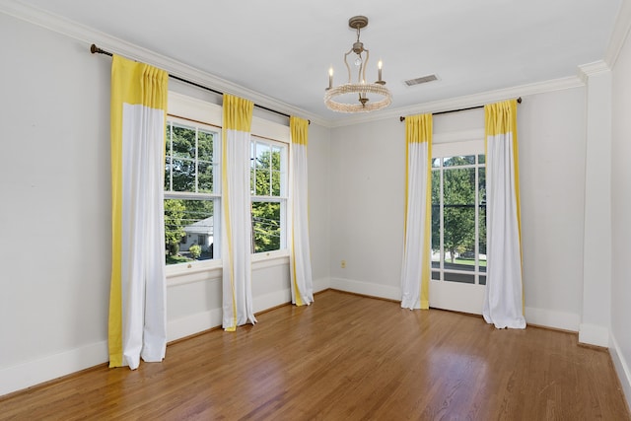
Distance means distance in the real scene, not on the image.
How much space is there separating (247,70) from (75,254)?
2.45 meters

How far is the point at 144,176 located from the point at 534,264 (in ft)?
14.5

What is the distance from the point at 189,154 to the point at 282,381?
2.50 metres

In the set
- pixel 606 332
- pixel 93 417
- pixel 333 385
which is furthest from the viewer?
pixel 606 332

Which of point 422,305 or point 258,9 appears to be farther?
point 422,305

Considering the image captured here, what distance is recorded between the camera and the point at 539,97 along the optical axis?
401 cm

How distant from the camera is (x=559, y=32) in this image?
9.36ft

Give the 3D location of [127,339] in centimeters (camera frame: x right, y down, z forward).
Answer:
(-165, 113, 294)

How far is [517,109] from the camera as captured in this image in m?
4.12

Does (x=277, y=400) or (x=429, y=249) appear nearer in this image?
(x=277, y=400)

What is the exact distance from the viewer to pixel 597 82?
348cm

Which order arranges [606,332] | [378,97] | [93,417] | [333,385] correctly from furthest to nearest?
[378,97], [606,332], [333,385], [93,417]

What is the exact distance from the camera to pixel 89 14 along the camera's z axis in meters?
2.63

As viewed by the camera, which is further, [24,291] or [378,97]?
[378,97]

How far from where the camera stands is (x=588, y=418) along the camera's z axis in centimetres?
225

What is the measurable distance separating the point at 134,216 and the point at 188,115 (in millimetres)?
1257

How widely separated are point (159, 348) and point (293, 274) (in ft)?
6.93

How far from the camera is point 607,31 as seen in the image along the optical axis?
2826 mm

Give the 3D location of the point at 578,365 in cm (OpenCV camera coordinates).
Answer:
(236, 139, 301)

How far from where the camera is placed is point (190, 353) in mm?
3213

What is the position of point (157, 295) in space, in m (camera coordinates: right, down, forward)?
(-1.49, 0.80, 3.15)

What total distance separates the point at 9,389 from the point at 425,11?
4.16 meters

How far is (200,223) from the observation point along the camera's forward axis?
12.6 ft
